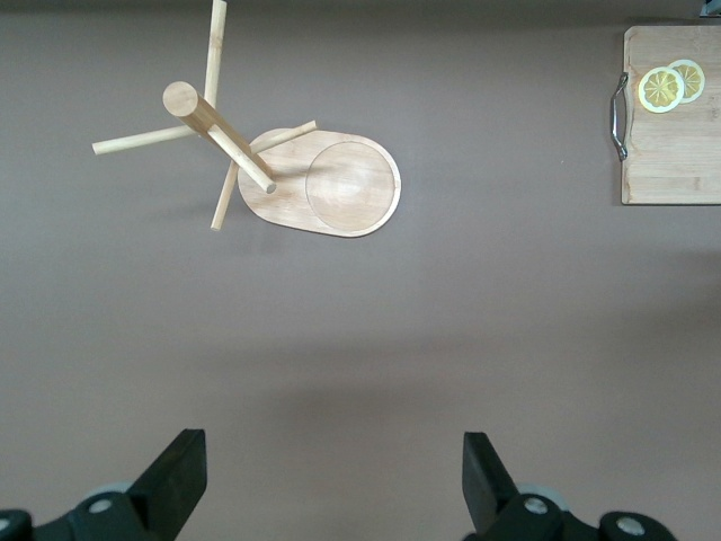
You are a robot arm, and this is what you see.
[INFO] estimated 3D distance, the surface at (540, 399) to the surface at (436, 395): 14.9 cm
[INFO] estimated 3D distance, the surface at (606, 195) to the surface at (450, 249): 23.2 cm
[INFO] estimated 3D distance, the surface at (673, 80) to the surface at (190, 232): 67.6 cm
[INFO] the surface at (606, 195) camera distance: 60.4 cm
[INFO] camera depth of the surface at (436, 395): 61.3 cm
